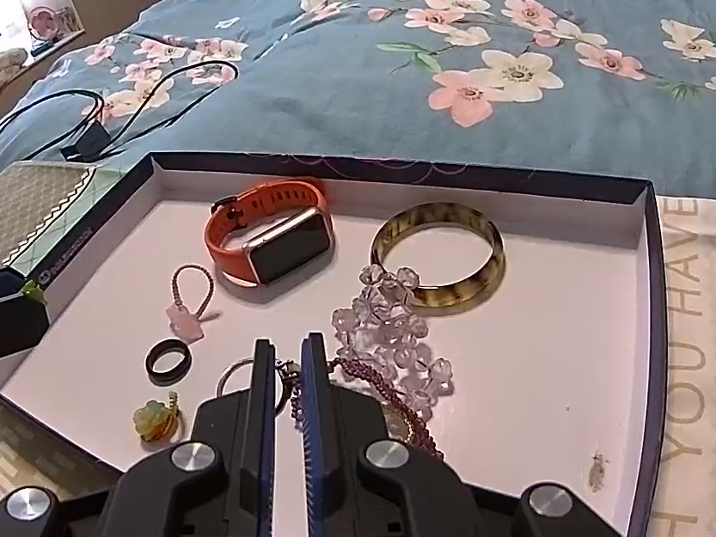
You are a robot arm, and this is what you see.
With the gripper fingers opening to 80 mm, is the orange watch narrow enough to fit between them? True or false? true
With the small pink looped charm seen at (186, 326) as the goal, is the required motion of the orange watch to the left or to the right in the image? left
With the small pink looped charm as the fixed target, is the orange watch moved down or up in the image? down
